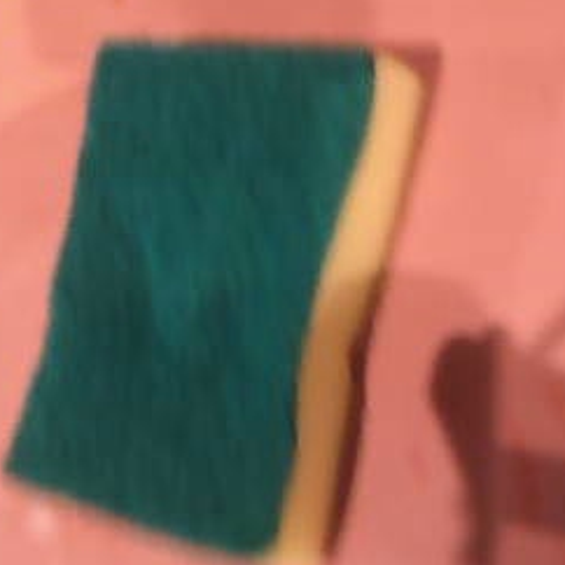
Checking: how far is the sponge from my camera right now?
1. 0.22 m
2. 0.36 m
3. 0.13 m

1

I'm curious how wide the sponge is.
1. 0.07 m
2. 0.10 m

1

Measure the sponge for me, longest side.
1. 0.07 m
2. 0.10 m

2

